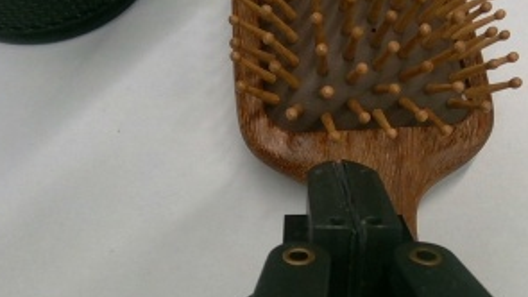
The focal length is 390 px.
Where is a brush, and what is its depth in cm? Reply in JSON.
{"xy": [366, 31], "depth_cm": 11.5}
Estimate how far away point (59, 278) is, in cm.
11.1
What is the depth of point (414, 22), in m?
0.11
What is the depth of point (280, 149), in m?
0.11
